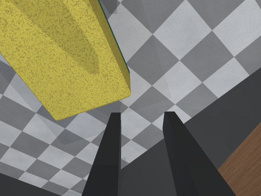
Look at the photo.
Depth of the sponge located at <64, 54> from the viewer?
11.7 cm
Tell me: pixel <16, 172> or pixel <200, 4>, which is nearer the camera?
pixel <200, 4>
Please tell me whether pixel <143, 68> or pixel <207, 11> is farther from the camera.
pixel <143, 68>
Is pixel <62, 191> farther from the camera than pixel <123, 156>, or is it the other way around?
pixel <62, 191>
What's the camera's distance to pixel <78, 52>?
11.7 cm
Find the real distance, not the image one, between the sponge located at <64, 54> and pixel <16, 172>.
21.7 cm
